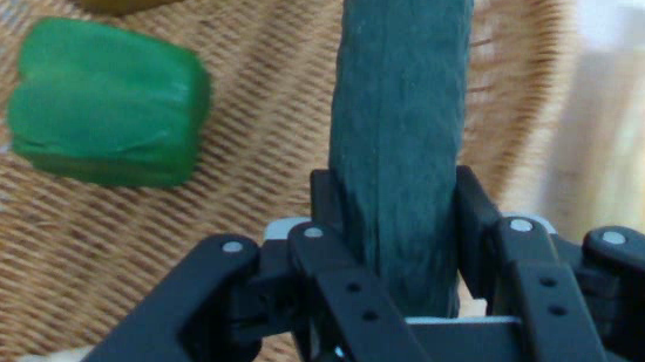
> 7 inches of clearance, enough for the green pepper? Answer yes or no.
Yes.
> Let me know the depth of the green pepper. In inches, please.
11.7 inches.
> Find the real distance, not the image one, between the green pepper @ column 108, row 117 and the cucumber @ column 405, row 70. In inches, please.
6.4 inches.
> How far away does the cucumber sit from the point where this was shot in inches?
6.7 inches.
